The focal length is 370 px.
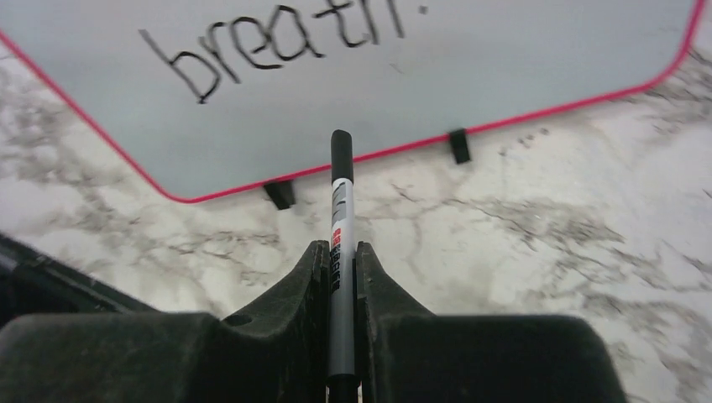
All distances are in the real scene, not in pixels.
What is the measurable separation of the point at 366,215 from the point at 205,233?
0.17 meters

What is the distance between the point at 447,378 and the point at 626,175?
1.044 ft

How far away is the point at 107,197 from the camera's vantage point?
0.41 meters

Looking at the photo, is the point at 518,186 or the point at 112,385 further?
the point at 518,186

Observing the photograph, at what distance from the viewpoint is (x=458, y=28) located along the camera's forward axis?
0.23 metres

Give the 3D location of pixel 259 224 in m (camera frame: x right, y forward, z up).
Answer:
(-0.094, 0.354, -0.020)

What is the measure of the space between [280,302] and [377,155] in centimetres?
22.8

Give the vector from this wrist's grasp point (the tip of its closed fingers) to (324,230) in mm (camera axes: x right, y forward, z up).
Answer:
(-25, 187, -5)

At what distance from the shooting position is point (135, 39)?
23.1cm

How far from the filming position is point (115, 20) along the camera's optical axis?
0.730ft

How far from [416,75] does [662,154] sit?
197mm

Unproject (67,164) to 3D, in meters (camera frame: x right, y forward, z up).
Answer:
(-0.341, 0.424, 0.046)

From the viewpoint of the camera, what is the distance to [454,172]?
0.31 metres

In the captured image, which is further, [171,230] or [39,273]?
[39,273]

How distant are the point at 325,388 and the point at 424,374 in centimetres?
7.7

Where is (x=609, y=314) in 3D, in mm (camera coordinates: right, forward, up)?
(191, 272, -83)

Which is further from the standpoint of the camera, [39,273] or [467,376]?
[39,273]

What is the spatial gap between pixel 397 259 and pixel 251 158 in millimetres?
151

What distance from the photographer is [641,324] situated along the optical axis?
0.875 feet

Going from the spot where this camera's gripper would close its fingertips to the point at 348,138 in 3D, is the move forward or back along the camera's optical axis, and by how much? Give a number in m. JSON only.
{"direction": "forward", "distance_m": 0.050}

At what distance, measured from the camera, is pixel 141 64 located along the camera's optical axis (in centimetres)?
24.3

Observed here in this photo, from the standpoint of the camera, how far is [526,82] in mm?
252

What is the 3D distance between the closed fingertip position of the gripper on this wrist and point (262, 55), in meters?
0.16

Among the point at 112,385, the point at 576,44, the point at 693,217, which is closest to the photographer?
the point at 112,385

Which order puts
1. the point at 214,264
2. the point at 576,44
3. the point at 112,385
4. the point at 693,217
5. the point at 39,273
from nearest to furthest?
1. the point at 112,385
2. the point at 576,44
3. the point at 693,217
4. the point at 214,264
5. the point at 39,273

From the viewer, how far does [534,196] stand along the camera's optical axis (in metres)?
0.29

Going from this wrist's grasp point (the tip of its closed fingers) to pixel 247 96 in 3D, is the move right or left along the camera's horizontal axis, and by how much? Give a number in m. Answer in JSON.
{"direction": "left", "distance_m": 0.074}
